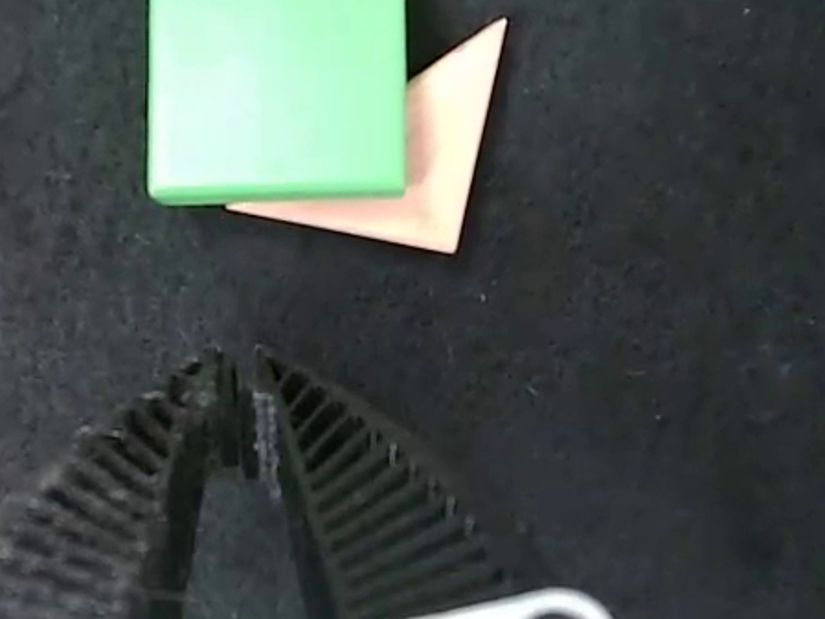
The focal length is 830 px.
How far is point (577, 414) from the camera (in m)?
0.136
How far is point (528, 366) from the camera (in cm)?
13.4
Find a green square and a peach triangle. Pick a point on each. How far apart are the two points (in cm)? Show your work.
Green square: at (274, 63), depth ≈ 11.2 cm
Peach triangle: at (451, 90), depth ≈ 11.9 cm
Offset in the image plane ≈ 2.5 cm
Depth offset = 11.9 - 11.2 = 0.7 cm
Total distance = sqrt(offset in the image plane^2 + depth offset^2) = sqrt(2.5^2 + 0.7^2) = 2.6 cm
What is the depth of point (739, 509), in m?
0.139
